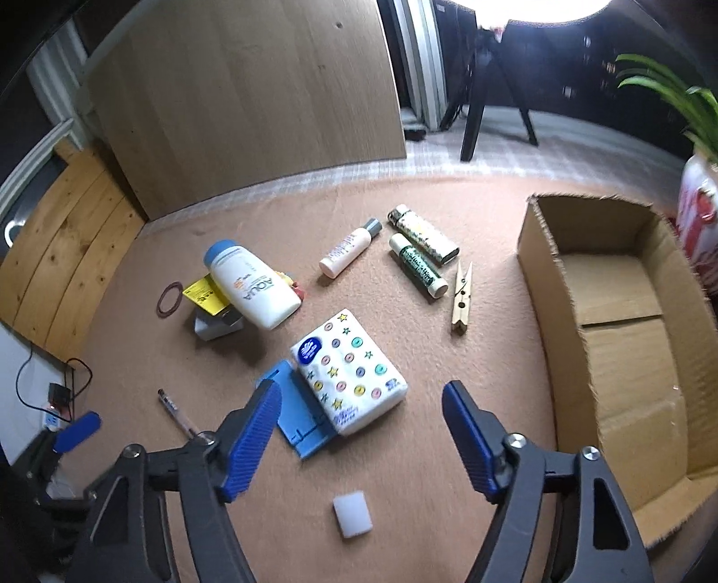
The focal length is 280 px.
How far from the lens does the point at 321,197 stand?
315 millimetres

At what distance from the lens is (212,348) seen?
0.799ft

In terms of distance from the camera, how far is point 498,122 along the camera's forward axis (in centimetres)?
34.3

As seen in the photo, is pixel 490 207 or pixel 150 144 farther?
pixel 150 144

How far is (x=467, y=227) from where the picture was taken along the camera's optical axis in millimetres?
243

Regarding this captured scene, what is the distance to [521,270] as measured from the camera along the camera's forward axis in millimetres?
208

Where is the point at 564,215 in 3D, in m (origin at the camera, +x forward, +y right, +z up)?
(0.173, 0.169, 0.079)

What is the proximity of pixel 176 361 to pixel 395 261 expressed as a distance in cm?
24.9

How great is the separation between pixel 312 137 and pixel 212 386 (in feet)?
1.080

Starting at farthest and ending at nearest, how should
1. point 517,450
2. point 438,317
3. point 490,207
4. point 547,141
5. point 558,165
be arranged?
point 547,141, point 558,165, point 490,207, point 438,317, point 517,450

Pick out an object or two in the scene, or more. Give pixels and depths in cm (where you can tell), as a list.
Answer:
- blue holder (301, 417): 18.8 cm
- rubber band (169, 299)
- open cardboard box (624, 314)
- white eraser block (353, 514): 14.1 cm
- blue-capped white bottle (251, 287): 20.6 cm
- patterned tissue pack (350, 372): 17.2 cm

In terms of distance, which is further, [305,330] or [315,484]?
[305,330]

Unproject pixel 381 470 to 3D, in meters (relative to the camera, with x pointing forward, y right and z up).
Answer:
(0.162, 0.014, -0.106)

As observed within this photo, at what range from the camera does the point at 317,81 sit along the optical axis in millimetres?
255

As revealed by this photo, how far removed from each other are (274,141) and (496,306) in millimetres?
354

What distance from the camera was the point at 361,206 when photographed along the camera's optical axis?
29.1cm

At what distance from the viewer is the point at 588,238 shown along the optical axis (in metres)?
0.183

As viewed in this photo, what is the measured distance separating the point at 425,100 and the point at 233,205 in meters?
0.338
